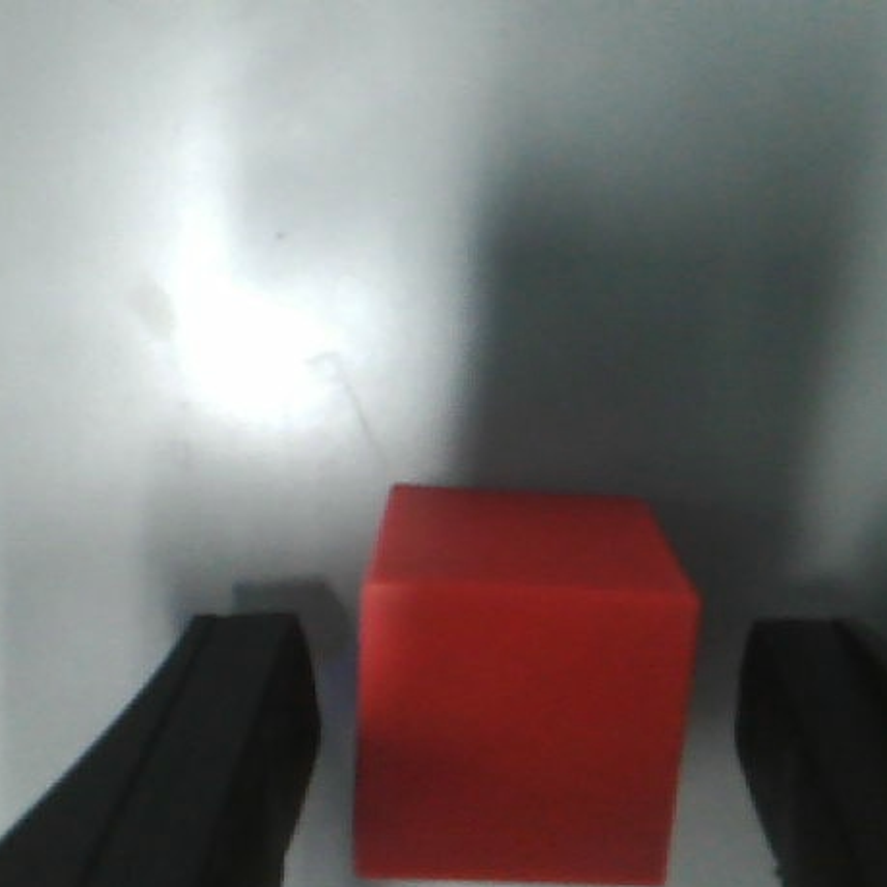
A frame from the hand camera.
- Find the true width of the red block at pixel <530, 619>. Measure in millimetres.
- approx. 32 millimetres
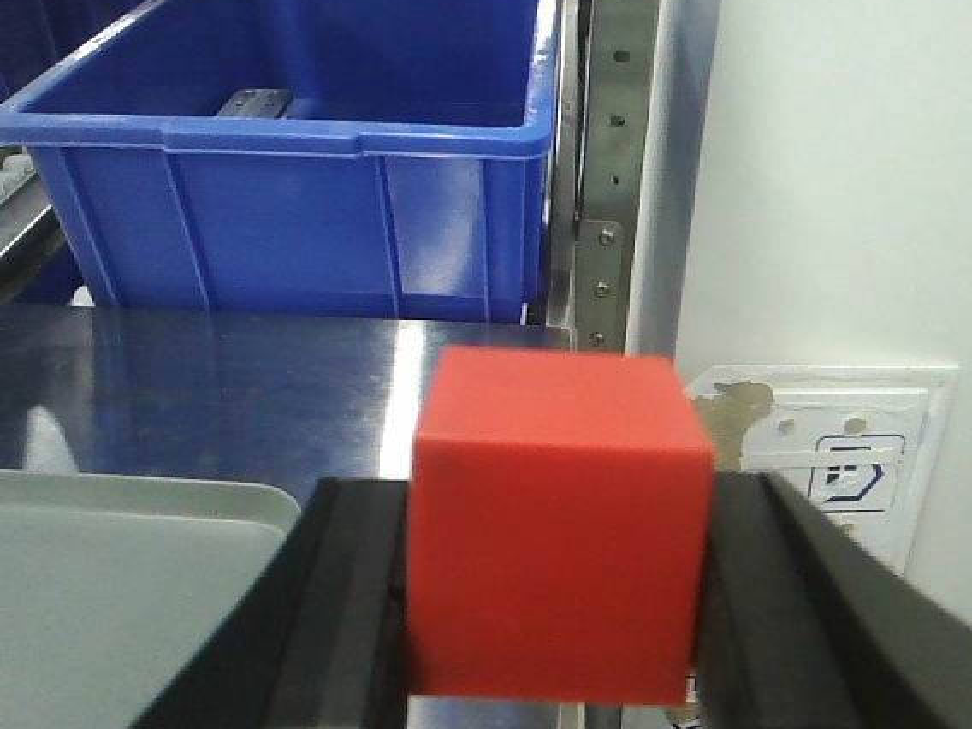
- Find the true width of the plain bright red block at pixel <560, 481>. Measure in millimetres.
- approx. 33 millimetres
